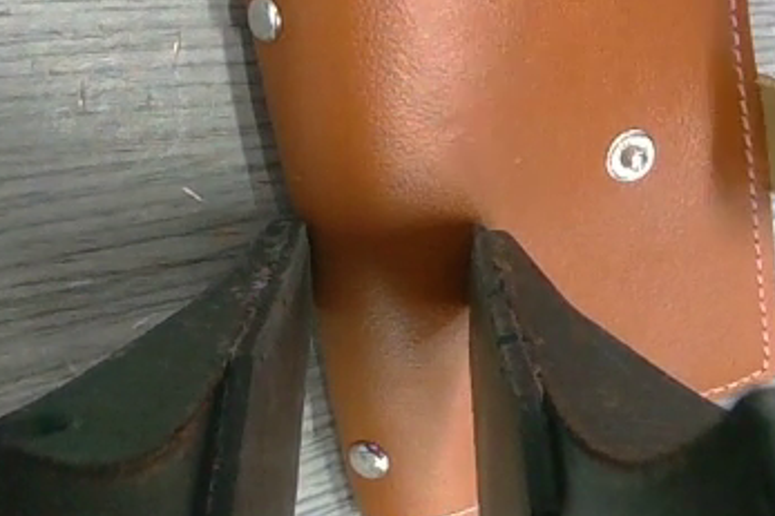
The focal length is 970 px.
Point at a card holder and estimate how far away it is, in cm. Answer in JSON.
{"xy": [523, 90], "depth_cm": 14.2}
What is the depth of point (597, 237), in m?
0.154
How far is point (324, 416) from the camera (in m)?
0.160
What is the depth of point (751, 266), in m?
0.168
